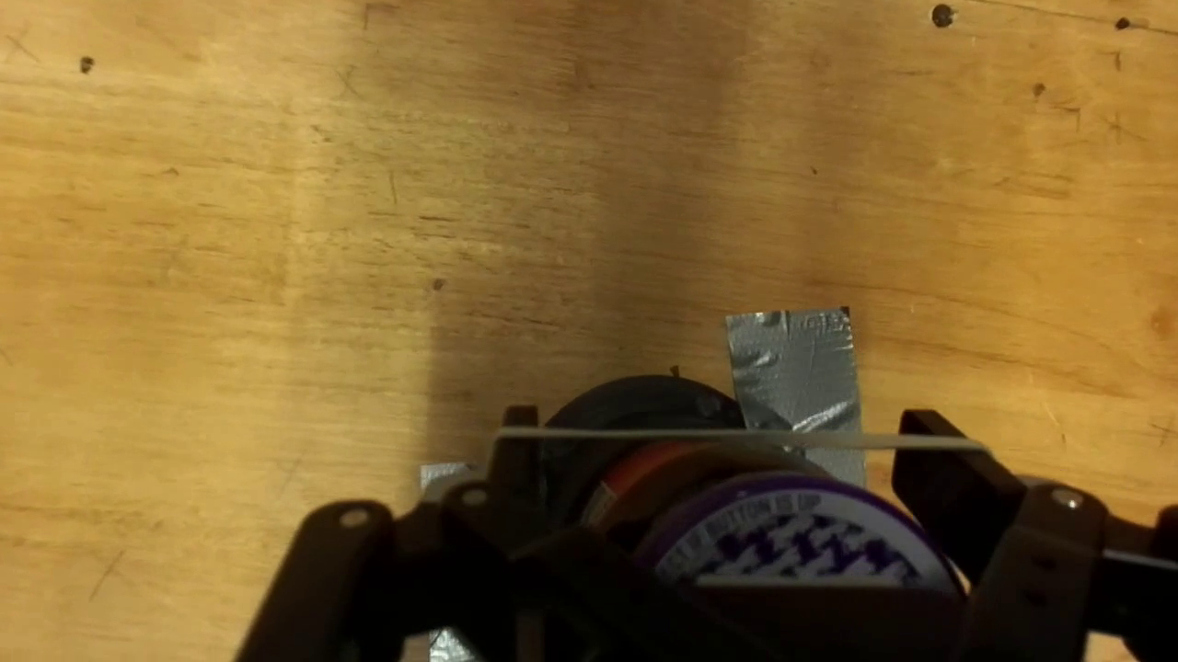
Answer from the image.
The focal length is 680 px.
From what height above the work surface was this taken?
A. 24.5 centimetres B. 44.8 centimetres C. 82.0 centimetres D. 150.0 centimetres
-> A
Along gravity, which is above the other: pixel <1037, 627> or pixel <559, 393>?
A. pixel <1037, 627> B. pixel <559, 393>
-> A
